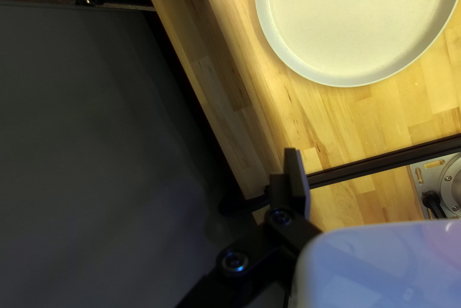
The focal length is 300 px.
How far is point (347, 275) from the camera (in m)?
0.066
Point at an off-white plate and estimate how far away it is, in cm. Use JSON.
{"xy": [347, 42], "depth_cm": 41.7}
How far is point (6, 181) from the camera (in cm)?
30.6
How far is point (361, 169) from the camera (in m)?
0.481
